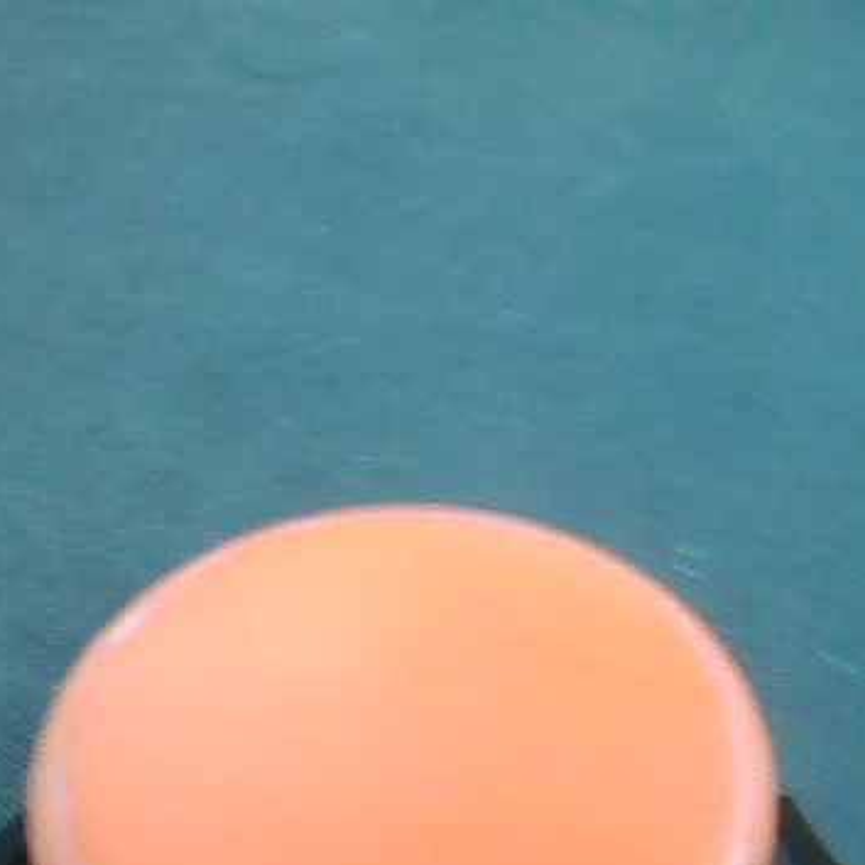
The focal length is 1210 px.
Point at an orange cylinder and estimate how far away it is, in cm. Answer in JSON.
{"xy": [400, 785], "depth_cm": 7.5}
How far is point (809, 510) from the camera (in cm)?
25.8
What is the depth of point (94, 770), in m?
0.077
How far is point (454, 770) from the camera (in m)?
0.076
